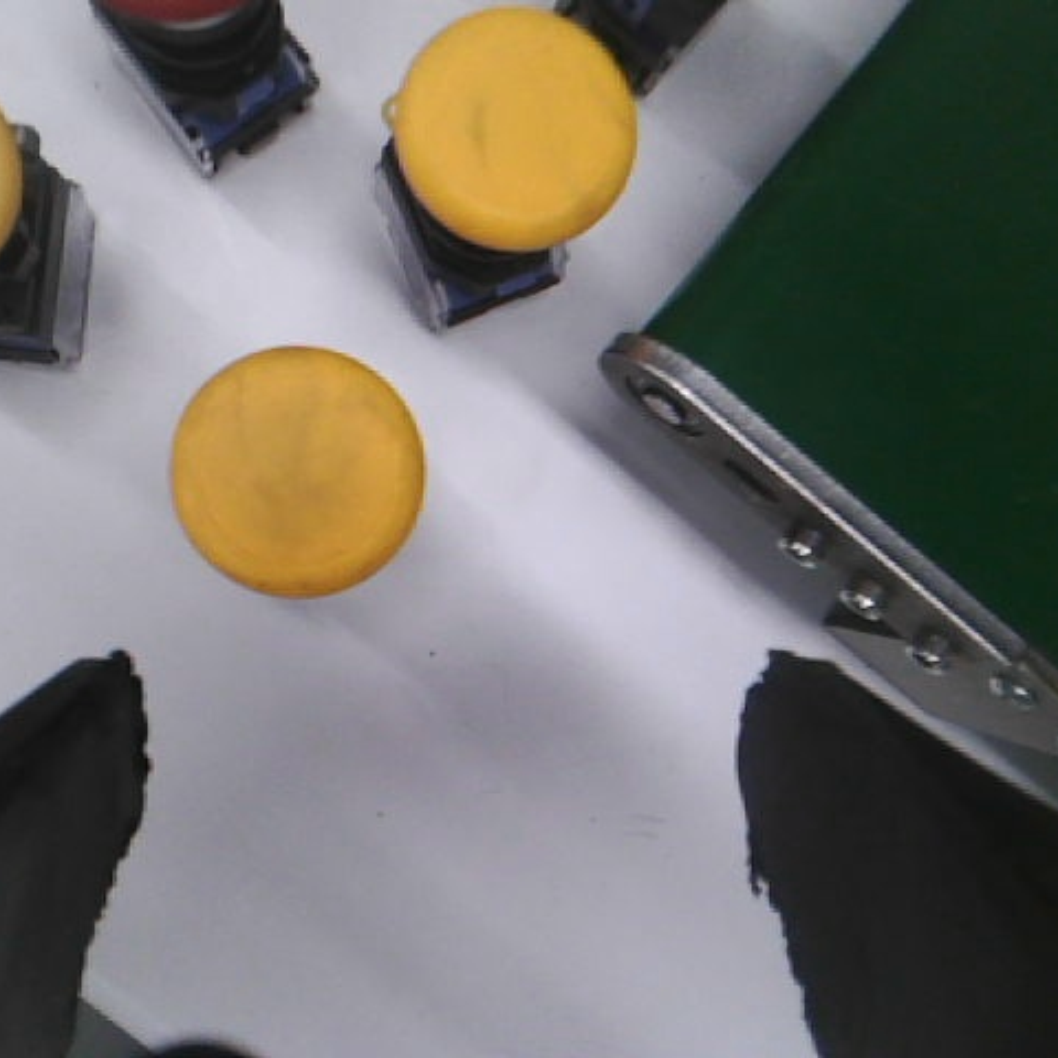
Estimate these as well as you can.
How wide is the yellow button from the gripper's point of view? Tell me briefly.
The yellow button is roughly 1.5in across.

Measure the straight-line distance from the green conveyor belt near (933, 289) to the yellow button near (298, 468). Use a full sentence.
The distance separating the green conveyor belt and the yellow button is roughly 4.2in.

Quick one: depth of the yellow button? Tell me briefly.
The scene depth at the yellow button is 6.3in.

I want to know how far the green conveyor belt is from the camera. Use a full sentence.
From the lens, the green conveyor belt is about 7.0in away.

